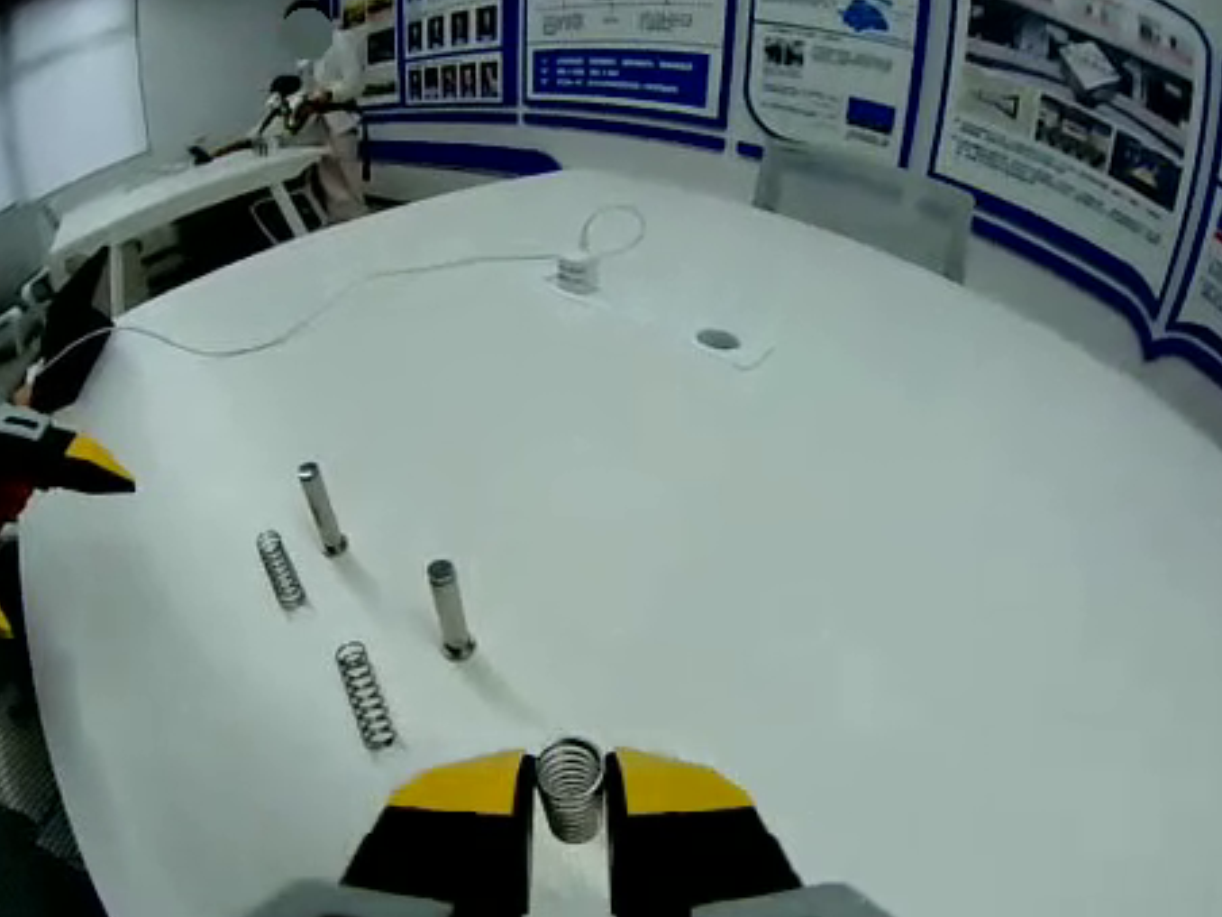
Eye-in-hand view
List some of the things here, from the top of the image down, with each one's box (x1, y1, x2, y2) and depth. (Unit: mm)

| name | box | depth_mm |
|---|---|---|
| white chair | [754, 143, 973, 284] | 842 |
| white desk | [49, 146, 324, 316] | 1405 |
| silver metal pin | [297, 463, 349, 557] | 298 |
| silver metal pin | [427, 560, 476, 660] | 251 |

